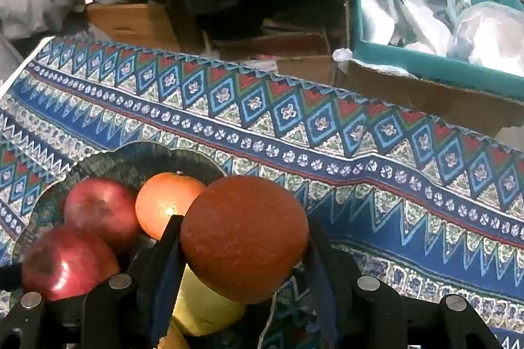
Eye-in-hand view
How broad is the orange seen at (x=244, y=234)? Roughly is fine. 40 mm
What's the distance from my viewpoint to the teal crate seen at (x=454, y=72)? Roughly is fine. It's about 333 mm away.
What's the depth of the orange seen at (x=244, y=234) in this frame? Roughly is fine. I'd estimate 91 mm.
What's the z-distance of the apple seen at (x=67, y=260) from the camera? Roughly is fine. Its depth is about 149 mm.
